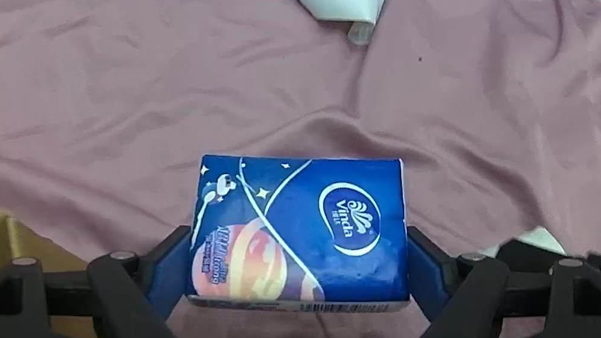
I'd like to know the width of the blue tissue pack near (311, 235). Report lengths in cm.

6.6 cm.

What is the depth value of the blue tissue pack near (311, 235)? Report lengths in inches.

5.2 in.

